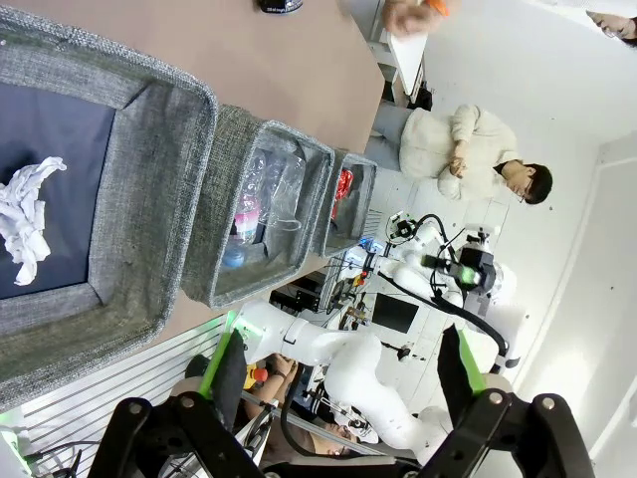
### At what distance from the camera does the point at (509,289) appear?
About 0.784 m.

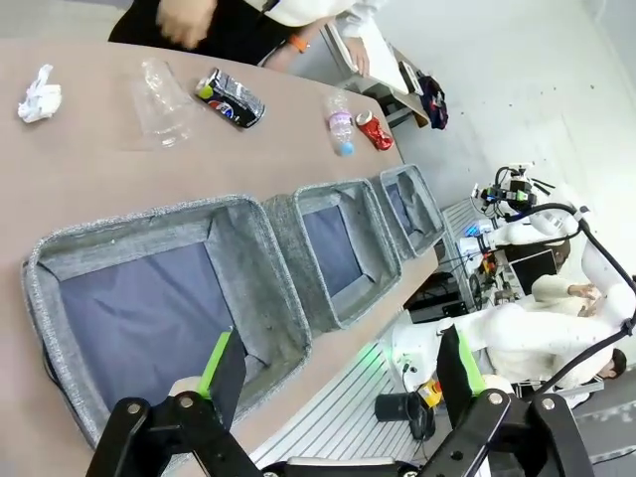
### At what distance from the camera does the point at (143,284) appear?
About 0.366 m.

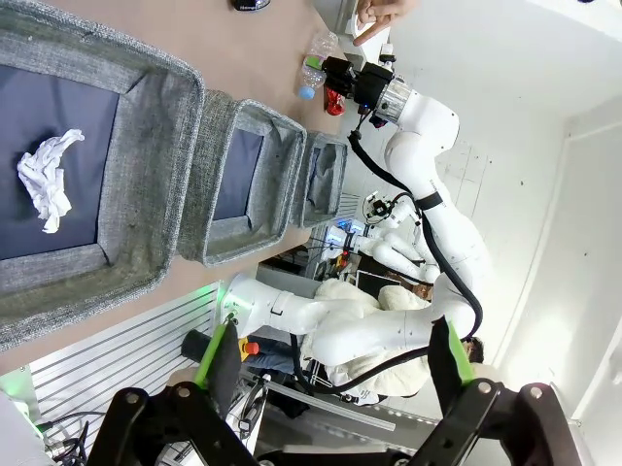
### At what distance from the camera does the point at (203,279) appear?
About 0.586 m.

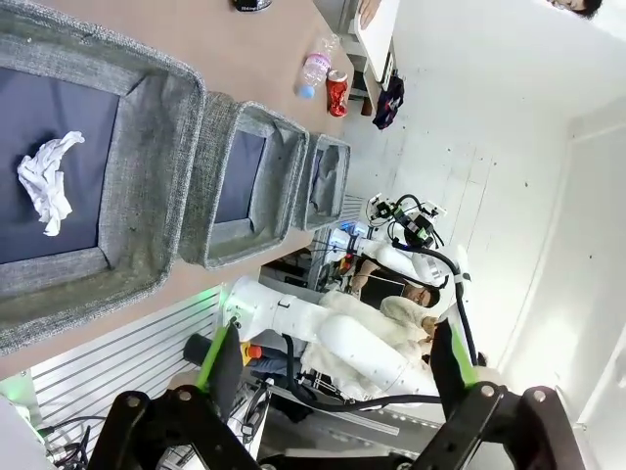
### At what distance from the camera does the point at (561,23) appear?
About 1.520 m.

